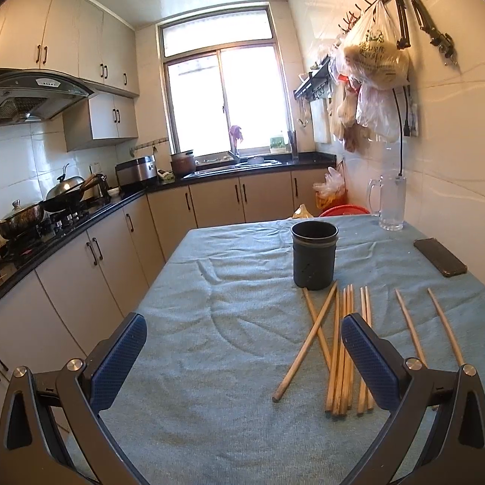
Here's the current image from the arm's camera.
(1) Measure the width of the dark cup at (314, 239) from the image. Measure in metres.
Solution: 0.071 m.
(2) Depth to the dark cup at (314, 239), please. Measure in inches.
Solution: 13.6 in.
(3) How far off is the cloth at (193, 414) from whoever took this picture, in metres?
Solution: 0.200 m.
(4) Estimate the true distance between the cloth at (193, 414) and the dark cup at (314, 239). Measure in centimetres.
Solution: 29.5 cm.
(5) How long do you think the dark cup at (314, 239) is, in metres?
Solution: 0.127 m.
